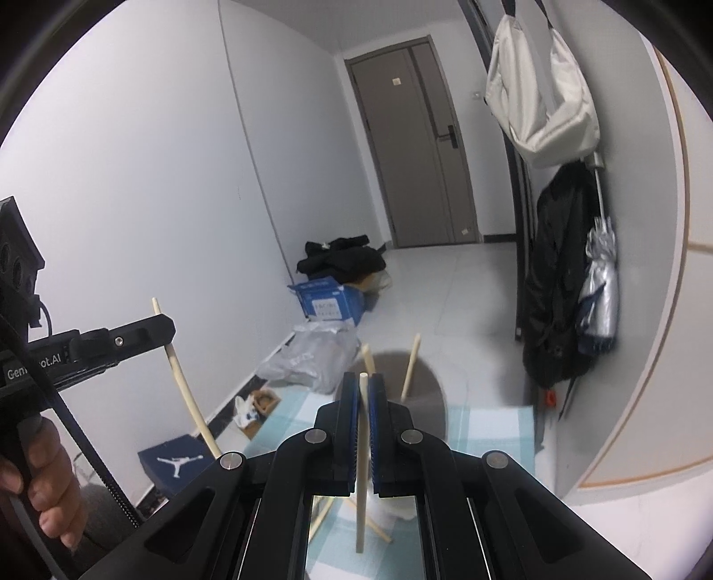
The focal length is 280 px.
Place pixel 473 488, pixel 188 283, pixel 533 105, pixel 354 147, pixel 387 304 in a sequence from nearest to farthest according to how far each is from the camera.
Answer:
pixel 473 488 < pixel 533 105 < pixel 188 283 < pixel 387 304 < pixel 354 147

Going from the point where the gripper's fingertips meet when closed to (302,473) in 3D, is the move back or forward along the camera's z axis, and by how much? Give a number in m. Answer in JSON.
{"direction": "back", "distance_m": 0.067}

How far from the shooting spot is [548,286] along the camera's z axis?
0.412 meters

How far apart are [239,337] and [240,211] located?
58.5cm

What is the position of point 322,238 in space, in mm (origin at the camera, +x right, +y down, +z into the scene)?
(-273, -459, 1747)

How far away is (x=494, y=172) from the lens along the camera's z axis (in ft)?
6.321

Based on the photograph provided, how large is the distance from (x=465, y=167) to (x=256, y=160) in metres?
1.702

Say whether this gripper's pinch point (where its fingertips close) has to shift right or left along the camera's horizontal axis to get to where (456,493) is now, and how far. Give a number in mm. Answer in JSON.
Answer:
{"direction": "right", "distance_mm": 22}

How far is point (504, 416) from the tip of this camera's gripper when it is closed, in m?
0.320

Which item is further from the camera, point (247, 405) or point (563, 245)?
point (247, 405)

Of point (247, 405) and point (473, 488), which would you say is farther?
point (247, 405)

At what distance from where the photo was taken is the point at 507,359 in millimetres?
996

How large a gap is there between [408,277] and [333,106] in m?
1.574

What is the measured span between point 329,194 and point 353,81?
4.308 feet

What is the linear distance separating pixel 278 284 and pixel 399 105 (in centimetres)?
192.0

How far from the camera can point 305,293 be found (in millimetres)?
1473

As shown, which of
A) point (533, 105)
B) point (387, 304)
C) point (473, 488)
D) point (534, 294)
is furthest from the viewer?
point (387, 304)

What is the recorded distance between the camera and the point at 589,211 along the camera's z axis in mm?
326

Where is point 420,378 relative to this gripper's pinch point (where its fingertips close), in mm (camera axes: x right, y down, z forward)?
(54, 31, 128)

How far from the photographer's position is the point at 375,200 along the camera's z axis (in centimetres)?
246.6

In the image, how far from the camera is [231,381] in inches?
42.83

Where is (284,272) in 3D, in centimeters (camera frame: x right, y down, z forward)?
(-42.8, -19.7, 142.2)

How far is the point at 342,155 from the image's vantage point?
1.975m

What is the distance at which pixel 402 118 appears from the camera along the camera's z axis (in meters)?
2.004

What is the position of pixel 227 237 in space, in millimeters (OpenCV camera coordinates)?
(-606, -317, 1085)

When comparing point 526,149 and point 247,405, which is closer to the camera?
point 526,149

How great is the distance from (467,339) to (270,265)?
3.353ft
